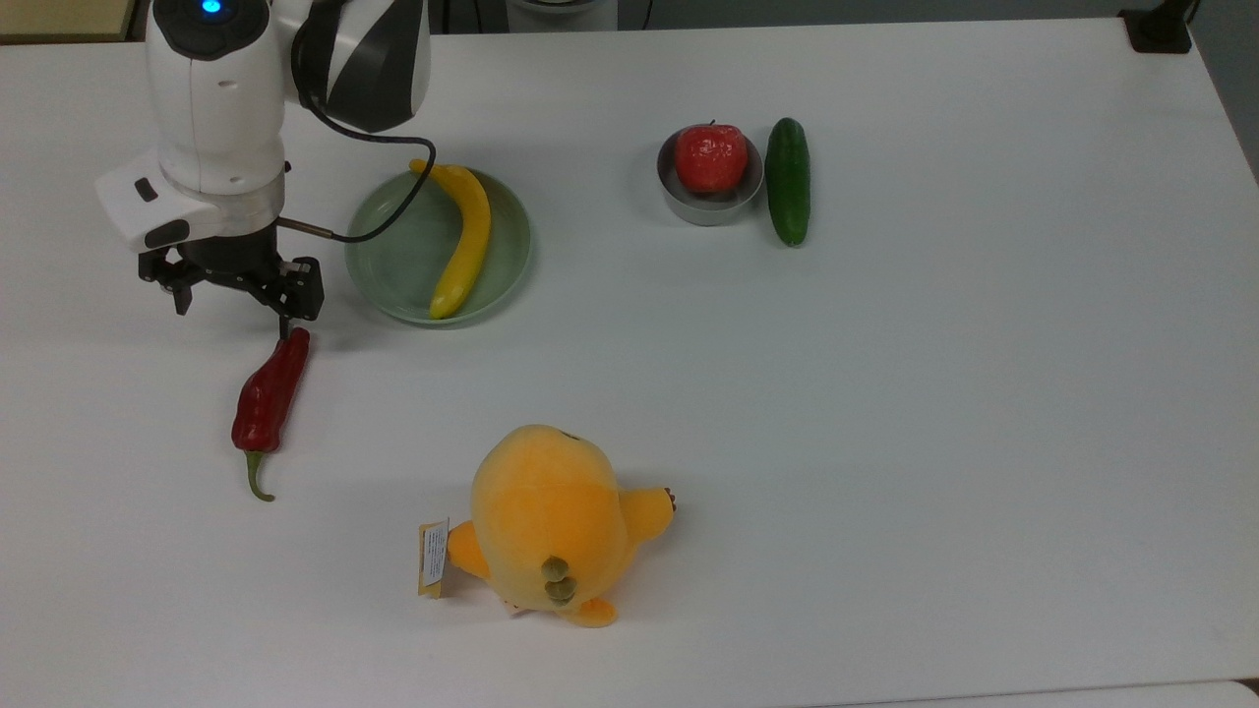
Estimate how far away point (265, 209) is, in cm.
67.2
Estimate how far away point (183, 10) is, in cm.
54.8
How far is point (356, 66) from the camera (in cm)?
63.9
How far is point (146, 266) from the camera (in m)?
0.76
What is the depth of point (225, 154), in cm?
60.6
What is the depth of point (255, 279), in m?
0.76
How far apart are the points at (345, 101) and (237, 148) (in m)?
0.09
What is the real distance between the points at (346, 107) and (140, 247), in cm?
18.0
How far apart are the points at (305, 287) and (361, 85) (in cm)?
20.1
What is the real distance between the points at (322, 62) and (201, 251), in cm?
18.5
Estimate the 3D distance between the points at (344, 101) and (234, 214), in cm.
11.8
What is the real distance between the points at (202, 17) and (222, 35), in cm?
1.8
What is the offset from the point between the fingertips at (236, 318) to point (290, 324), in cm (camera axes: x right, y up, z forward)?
5.5, -0.7, -1.0
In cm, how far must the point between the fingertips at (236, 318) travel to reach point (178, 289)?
5.9
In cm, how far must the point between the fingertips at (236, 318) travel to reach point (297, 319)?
6.1
